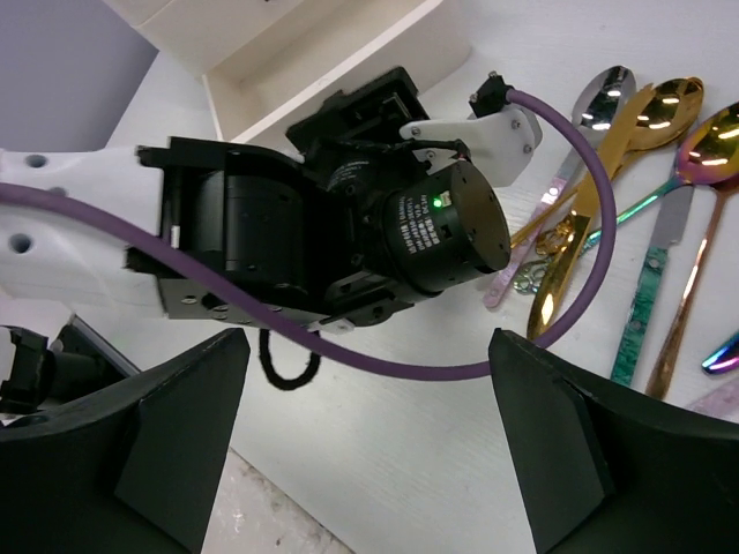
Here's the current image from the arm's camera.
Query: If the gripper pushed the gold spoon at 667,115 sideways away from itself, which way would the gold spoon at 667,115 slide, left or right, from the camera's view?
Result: right
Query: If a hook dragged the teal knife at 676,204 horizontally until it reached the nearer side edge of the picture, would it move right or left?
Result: right
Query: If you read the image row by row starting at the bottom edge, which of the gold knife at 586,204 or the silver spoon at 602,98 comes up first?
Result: the gold knife
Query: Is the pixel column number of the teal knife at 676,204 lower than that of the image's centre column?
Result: no
